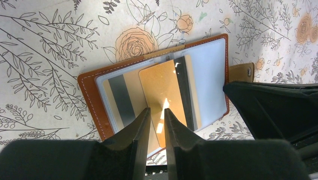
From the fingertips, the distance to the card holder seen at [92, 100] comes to two inches.
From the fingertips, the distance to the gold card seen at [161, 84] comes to one inch.
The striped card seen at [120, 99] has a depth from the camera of five inches.
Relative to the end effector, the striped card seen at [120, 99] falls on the left.
